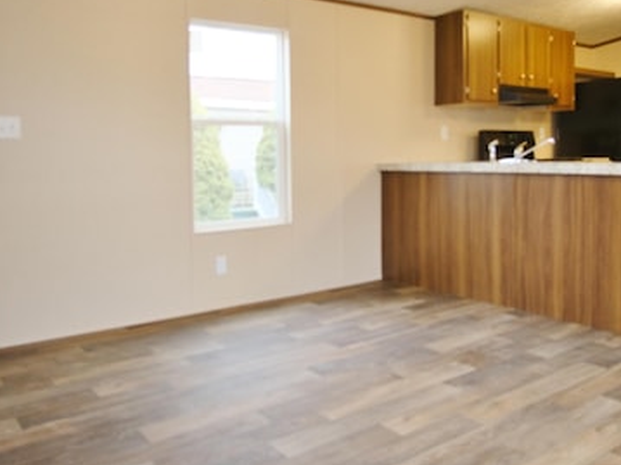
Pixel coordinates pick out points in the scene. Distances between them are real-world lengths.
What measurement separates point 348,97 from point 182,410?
2820 mm

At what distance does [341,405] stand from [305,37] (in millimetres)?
2734

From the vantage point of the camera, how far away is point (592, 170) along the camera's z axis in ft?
11.1

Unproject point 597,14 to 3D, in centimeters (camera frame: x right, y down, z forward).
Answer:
(278, -212, 540)

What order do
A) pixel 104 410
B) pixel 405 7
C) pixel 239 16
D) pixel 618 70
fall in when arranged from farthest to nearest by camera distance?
pixel 618 70 > pixel 405 7 > pixel 239 16 > pixel 104 410

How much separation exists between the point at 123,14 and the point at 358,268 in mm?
2633

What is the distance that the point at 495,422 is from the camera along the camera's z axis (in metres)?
2.31

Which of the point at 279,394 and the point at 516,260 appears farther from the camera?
the point at 516,260

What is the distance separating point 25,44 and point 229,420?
2287 millimetres

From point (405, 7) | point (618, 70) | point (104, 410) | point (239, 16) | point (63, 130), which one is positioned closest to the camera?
point (104, 410)

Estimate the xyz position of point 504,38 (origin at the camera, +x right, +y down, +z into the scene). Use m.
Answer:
(1.71, -1.72, 4.93)

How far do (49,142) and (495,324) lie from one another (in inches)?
113

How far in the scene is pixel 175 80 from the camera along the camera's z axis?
3.53m

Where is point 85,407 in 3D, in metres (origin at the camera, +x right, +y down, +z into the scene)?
(-0.96, 0.73, 2.44)

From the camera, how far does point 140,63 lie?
339 cm

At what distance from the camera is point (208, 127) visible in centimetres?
379

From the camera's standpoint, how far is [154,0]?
3.39 m

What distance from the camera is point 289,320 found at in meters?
3.71

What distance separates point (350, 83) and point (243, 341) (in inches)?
87.7

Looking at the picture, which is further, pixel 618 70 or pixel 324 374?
pixel 618 70

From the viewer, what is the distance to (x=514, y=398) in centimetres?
252

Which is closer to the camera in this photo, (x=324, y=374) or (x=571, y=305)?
(x=324, y=374)

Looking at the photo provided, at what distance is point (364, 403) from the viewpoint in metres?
2.47
